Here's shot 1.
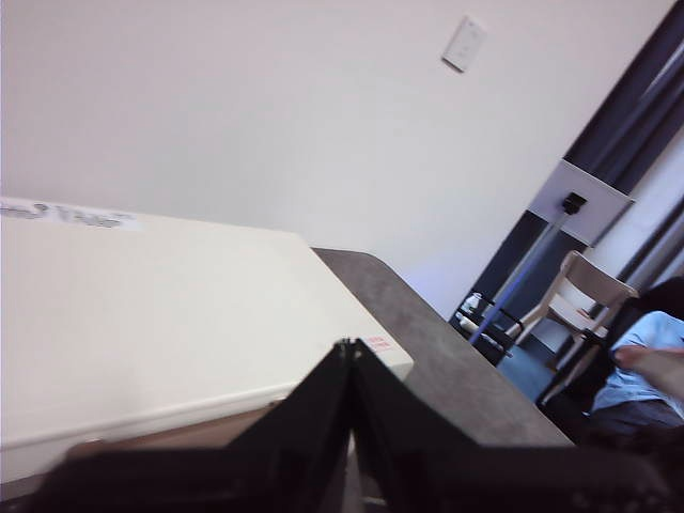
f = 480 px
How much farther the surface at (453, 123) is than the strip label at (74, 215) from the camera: sixty-eight centimetres.
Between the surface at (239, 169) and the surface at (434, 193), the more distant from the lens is the surface at (434, 193).
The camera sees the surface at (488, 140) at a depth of one hundred fourteen centimetres.
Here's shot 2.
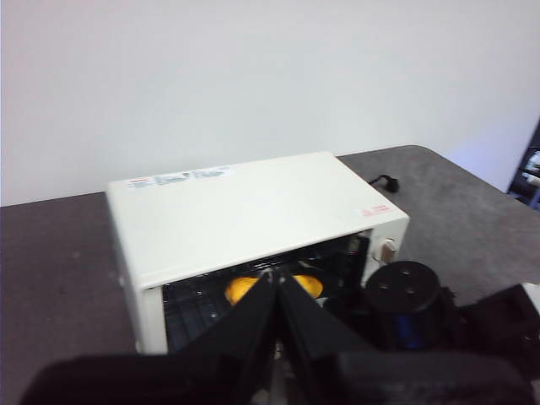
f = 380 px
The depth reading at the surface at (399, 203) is eighty-eight centimetres.
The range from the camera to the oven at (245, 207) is forty-eight centimetres.
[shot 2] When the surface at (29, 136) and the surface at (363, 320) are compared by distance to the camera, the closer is the surface at (363, 320).
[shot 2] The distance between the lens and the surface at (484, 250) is seventy-seven centimetres.
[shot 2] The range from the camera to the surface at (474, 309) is thirty centimetres.
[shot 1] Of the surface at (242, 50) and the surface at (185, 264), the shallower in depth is the surface at (185, 264).
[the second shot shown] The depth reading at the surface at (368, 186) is fifty-six centimetres.
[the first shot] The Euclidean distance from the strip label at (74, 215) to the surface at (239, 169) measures forty-five centimetres.
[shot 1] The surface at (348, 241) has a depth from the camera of one hundred six centimetres.
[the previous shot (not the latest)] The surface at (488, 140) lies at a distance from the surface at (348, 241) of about forty-one centimetres.
